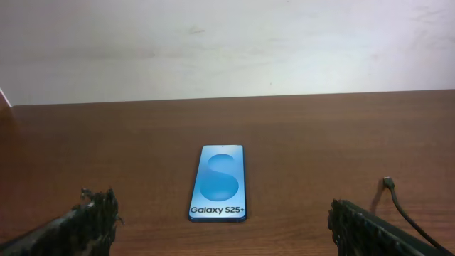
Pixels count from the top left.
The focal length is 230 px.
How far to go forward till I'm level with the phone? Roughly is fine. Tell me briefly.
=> 0.17m along the approach axis.
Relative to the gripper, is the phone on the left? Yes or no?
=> yes
